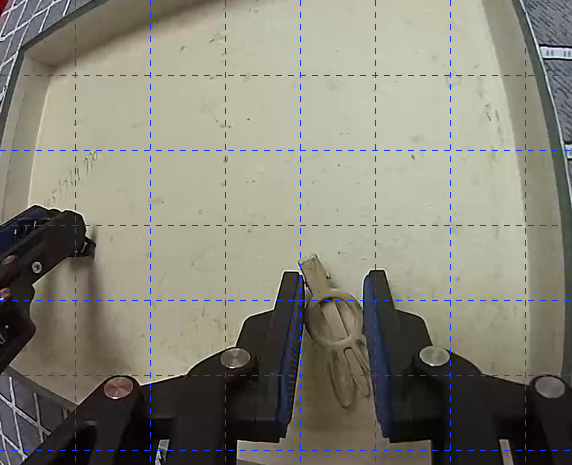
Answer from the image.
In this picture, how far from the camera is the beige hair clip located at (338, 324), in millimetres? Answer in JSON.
{"answer_mm": 130}
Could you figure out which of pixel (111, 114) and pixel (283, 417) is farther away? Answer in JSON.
{"answer": "pixel (111, 114)"}
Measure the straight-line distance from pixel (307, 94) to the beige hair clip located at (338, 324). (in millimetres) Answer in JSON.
{"answer_mm": 89}
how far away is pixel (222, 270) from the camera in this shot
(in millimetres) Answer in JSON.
{"answer_mm": 152}
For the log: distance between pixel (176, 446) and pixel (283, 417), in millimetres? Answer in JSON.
{"answer_mm": 22}
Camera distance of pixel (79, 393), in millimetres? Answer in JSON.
{"answer_mm": 183}
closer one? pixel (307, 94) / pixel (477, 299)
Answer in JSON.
{"answer": "pixel (477, 299)"}
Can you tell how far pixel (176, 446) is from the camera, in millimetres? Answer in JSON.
{"answer_mm": 56}
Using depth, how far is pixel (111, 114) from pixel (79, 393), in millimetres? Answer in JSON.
{"answer_mm": 156}
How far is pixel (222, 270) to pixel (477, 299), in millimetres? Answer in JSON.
{"answer_mm": 95}
